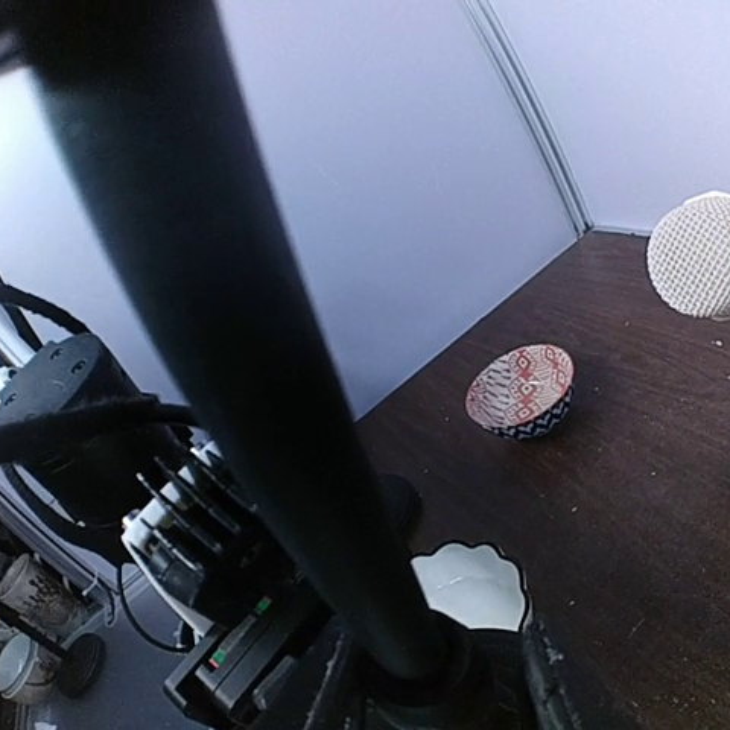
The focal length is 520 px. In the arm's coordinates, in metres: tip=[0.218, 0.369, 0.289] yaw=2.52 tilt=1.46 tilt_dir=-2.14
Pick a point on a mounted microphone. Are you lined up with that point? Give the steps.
Mounted microphone: pixel (718, 257)
Spot straight below the gripper: below the image
Error right in the image ≈ 0.106 m
Error up in the image ≈ 0.098 m
Image right, in the arm's axes = (cos(yaw), sin(yaw)) = (cos(2.52), sin(2.52)) = (-0.813, 0.582)
Image up, in the arm's axes = (-sin(yaw), cos(yaw)) = (-0.582, -0.813)
Move = error right * image right + error up * image up = 0.106 * (-0.813, 0.582) + 0.098 * (-0.582, -0.813) = (-0.143, -0.018) m
Goal = tip + move = (0.218, 0.369) + (-0.143, -0.018) = (0.075, 0.351) m
Distance to move = sqrt((-0.143)^2 + (-0.018)^2) = 0.144 m
Lined up (within 0.02 m)? 0.144 >= 0.02, so no
